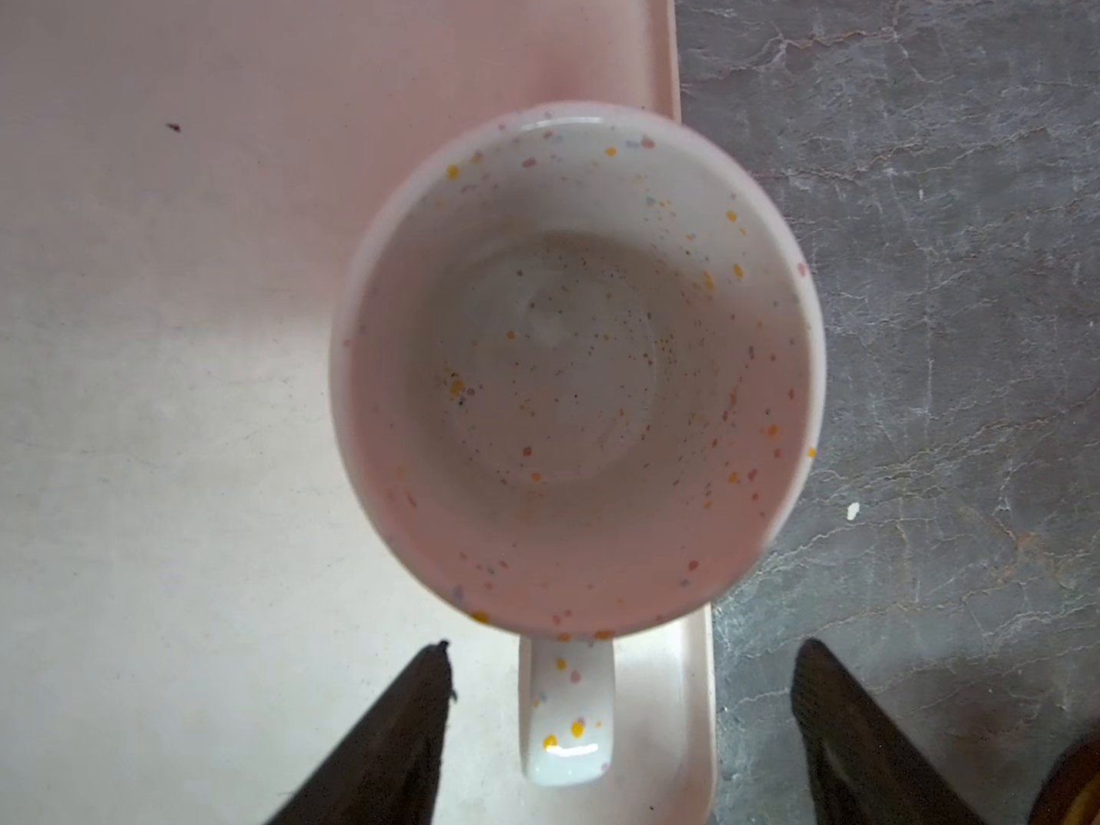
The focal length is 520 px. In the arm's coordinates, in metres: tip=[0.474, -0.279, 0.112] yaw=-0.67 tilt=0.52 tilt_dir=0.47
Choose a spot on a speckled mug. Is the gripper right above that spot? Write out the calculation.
Speckled mug: at (578, 355)
Spot straight below the gripper: (604, 645)
Error right in the image ≈ 0.008 m (measured in the arm's xy plane; from this camera angle, the point appears left of the landing spot)
Error up in the image ≈ 0.057 m
Image right, in the arm's axes = (cos(yaw), sin(yaw)) = (cos(-0.67), sin(-0.67)) = (0.784, -0.621)
Image up, in the arm's axes = (-sin(yaw), cos(yaw)) = (0.621, 0.784)
Move = error right × image right + error up × image up = 0.008 × (0.784, -0.621) + 0.057 × (0.621, 0.784) = (0.042, 0.040) m
Goal = tip + move = (0.474, -0.279) + (0.042, 0.040) = (0.516, -0.239) m
Distance to move = √(0.042² + 0.040²) = 0.058 m
Lined up (within 0.02 m)? 0.058 ≥ 0.02, so no
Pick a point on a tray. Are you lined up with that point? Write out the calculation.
Tray: at (173, 92)
Spot straight below the gripper: (604, 645)
Error right in the image ≈ -0.113 m
Error up in the image ≈ 0.130 m
Image right, in the arm's axes = (cos(yaw), sin(yaw)) = (cos(-0.67), sin(-0.67)) = (0.784, -0.621)
Image up, in the arm's axes = (-sin(yaw), cos(yaw)) = (0.621, 0.784)
Move = error right × image right + error up × image up = -0.113 × (0.784, -0.621) + 0.130 × (0.621, 0.784) = (-0.008, 0.172) m
Goal = tip + move = (0.474, -0.279) + (-0.008, 0.172) = (0.466, -0.107) m
Distance to move = √((-0.008)² + 0.172²) = 0.172 m
Lined up (within 0.02 m)? 0.172 ≥ 0.02, so no
